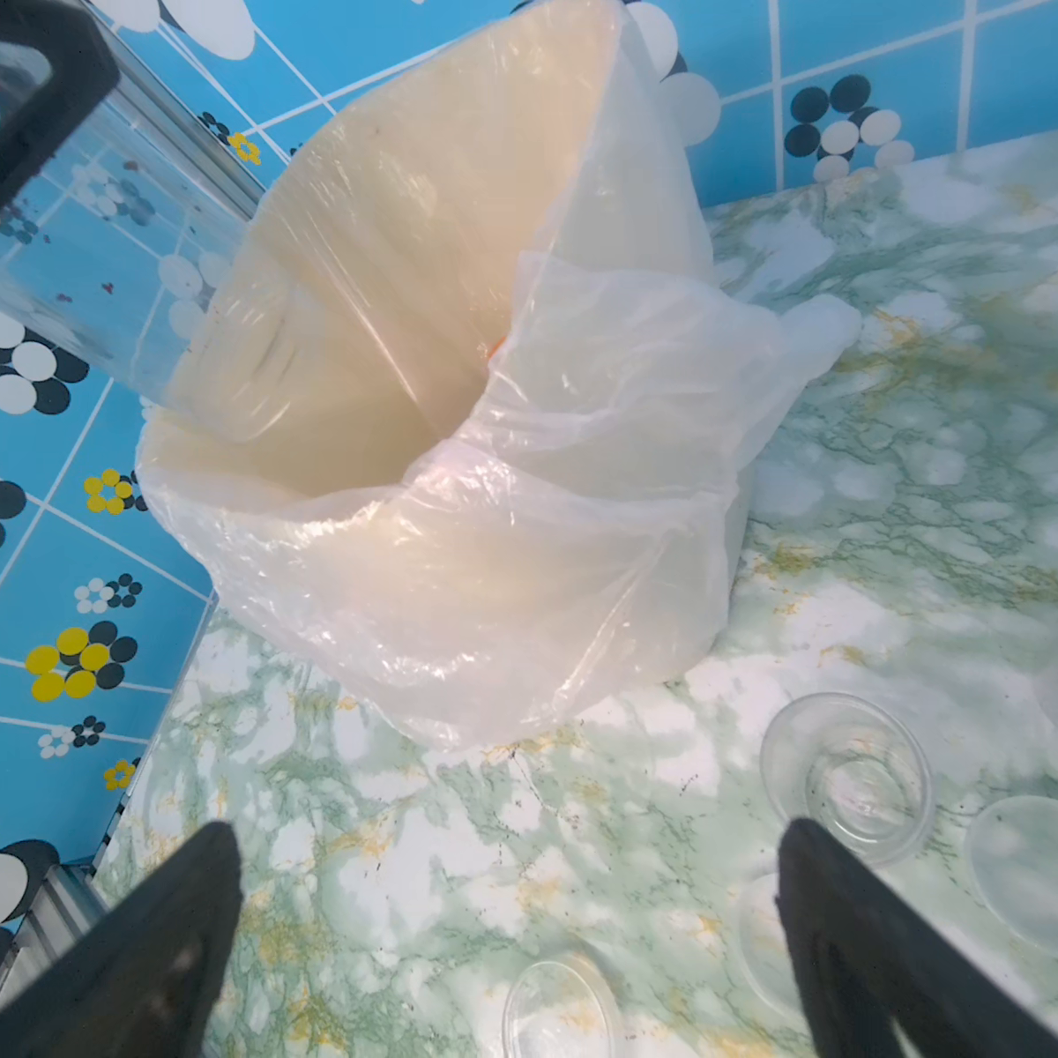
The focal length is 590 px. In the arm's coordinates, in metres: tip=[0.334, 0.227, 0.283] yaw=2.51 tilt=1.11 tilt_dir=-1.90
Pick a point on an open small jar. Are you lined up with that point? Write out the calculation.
Open small jar: pixel (845, 775)
Going straight down, the gripper lands at: (772, 900)
Offset right in the picture ≈ 0.046 m
Offset up in the picture ≈ 0.051 m
Picture right, in the arm's axes = (cos(yaw), sin(yaw)) = (cos(2.51), sin(2.51)) = (-0.807, 0.590)
Picture up, in the arm's axes = (-sin(yaw), cos(yaw)) = (-0.590, -0.807)
Move = offset right × picture right + offset up × picture up = 0.046 × (-0.807, 0.590) + 0.051 × (-0.590, -0.807) = (-0.067, -0.014) m
New position = tip + move = (0.334, 0.227) + (-0.067, -0.014) = (0.267, 0.213) m
Length of the move = √((-0.067)² + (-0.014)²) = 0.068 m
Lined up (within 0.02 m)? 0.068 ≥ 0.02, so no
